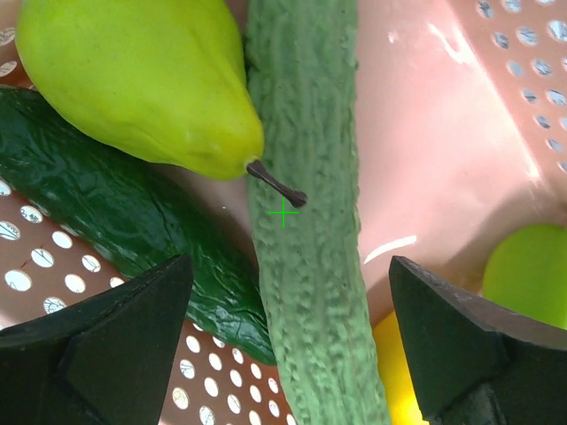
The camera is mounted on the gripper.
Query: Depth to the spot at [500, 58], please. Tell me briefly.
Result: About 16.6 centimeters from the camera.
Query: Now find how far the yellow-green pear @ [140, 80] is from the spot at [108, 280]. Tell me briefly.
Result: 9.2 centimeters or so.
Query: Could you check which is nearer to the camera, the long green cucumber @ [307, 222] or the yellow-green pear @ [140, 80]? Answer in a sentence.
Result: I'd say the yellow-green pear.
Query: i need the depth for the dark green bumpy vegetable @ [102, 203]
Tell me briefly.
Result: 15.1 centimeters, roughly.
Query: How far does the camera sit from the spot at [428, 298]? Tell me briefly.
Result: Around 10.7 centimeters.
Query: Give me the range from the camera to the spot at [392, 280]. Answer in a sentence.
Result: That's 14.8 centimeters.
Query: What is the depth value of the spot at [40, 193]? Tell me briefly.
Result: Maybe 14.6 centimeters.
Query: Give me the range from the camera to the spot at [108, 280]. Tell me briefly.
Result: Approximately 16.3 centimeters.
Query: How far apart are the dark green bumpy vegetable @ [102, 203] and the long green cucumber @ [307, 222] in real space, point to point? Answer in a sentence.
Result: I'd say 8.1 centimeters.
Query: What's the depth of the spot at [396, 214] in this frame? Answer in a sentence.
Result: It's roughly 20.7 centimeters from the lens.
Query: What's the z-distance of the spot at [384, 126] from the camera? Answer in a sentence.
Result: I'd say 19.0 centimeters.
